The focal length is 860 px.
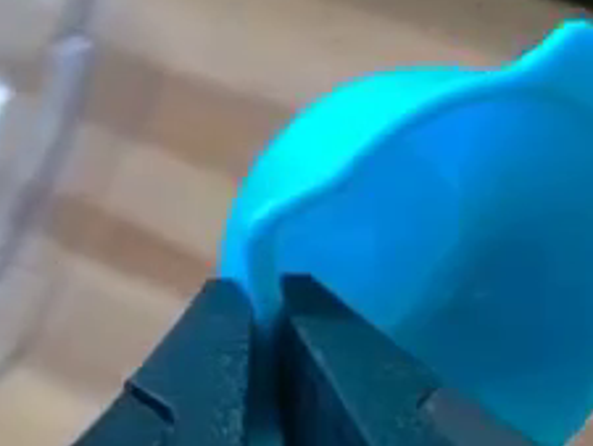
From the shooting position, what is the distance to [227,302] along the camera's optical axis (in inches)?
3.85

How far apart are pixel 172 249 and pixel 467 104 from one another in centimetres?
19.1

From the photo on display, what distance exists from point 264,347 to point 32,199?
22.3 cm

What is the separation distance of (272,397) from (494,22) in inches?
9.17

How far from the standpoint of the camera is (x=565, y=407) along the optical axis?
5.53 inches

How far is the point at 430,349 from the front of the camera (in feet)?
0.47

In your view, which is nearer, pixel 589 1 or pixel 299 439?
pixel 299 439

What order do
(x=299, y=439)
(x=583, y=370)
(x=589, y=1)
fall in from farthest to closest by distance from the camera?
(x=589, y=1)
(x=583, y=370)
(x=299, y=439)

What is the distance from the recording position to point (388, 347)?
0.09 m

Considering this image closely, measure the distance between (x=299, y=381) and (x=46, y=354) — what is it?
225 mm

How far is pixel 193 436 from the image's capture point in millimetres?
66

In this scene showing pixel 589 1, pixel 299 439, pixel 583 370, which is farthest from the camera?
pixel 589 1

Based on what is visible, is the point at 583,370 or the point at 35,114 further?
the point at 35,114

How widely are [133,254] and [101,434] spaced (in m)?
0.23

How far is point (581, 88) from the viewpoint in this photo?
120 mm

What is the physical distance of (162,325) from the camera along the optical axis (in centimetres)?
29.0

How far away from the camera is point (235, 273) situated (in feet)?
0.34

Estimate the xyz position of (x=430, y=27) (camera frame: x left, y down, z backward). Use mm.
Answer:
(-45, -67, -299)

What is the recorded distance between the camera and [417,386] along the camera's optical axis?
7.8 centimetres

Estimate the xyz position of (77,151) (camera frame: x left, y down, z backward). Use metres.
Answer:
(0.079, -0.025, -0.299)

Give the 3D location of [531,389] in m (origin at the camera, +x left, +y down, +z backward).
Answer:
(-0.036, 0.026, -0.141)

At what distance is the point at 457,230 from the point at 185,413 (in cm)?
7.7
